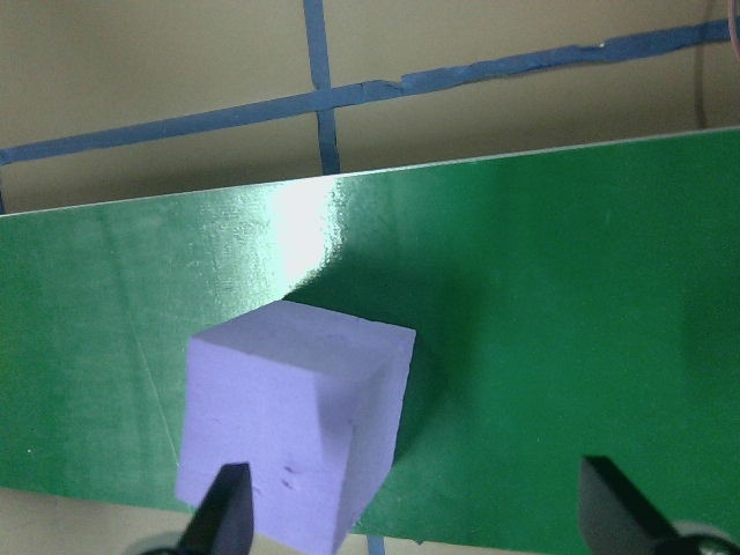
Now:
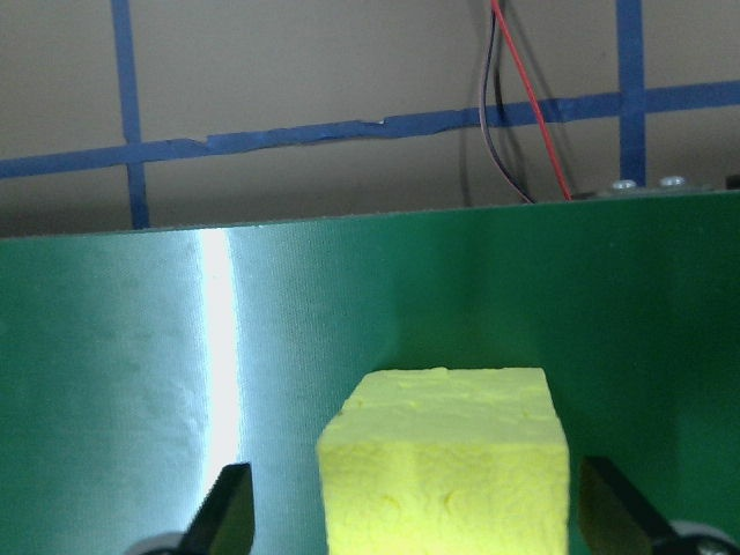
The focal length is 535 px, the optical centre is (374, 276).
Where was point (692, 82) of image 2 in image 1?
out of view
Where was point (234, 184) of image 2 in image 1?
[431, 125]
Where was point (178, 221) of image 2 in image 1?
[371, 167]
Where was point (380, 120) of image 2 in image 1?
[600, 43]
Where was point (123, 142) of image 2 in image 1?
[312, 89]
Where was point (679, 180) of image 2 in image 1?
out of view
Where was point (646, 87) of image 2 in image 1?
out of view
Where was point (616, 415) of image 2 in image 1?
out of view
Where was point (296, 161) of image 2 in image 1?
[501, 95]
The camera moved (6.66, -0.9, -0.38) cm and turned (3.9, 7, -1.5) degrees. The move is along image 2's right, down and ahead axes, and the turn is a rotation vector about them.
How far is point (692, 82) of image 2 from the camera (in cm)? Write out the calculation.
Same point in image 1: out of view, so can't triangulate
Depth by eye: about 21.8 cm
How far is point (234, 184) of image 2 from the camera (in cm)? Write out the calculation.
Same point in image 1: (431, 125)
Lens distortion: small
Corrected for the turn = (431, 125) rotated by (-3.9, -7, 1.5) degrees = (368, 165)
Disparity in x = 368 - 234 = 134 px
Pixels from centre = 368 - 374 = -6 px
Depth = (focal length * move right - pixels from centre * move ahead) / disparity = (535 * 6.66 - (-6) * (-0.38)) / 134 = (3563.1 - 2.28) / 134 = 3560.82 / 134 = 26.6 cm
